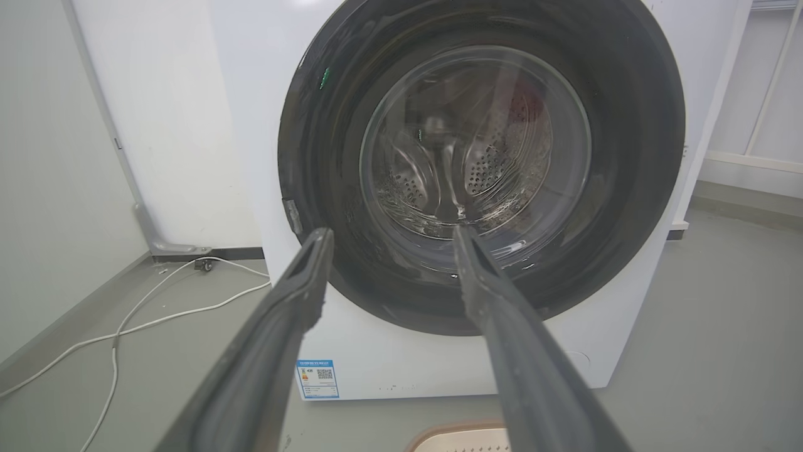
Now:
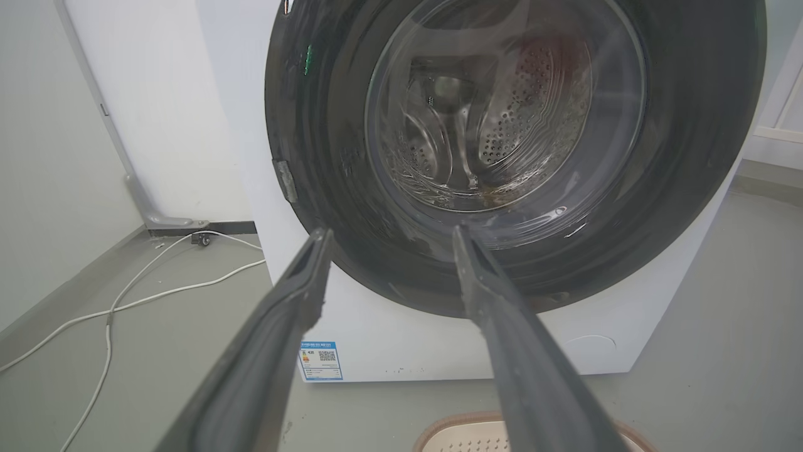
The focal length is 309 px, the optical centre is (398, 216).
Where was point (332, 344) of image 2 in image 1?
[330, 362]
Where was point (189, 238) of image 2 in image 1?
[193, 264]
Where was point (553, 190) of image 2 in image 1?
[527, 218]
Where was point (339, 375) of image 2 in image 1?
[335, 393]
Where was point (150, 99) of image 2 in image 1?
[162, 134]
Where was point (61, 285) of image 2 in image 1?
[70, 310]
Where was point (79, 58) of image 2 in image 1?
[98, 96]
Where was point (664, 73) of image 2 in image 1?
[604, 126]
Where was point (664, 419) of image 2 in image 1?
[640, 431]
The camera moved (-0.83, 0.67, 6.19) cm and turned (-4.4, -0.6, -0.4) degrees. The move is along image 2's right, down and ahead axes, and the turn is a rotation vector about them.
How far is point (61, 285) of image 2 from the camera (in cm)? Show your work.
In image 1: (70, 310)
Lens distortion: too large to triangulate
Depth ≈ 76.0 cm
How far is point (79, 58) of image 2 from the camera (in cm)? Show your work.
In image 1: (98, 96)
Lens distortion: too large to triangulate
Depth ≈ 78.7 cm
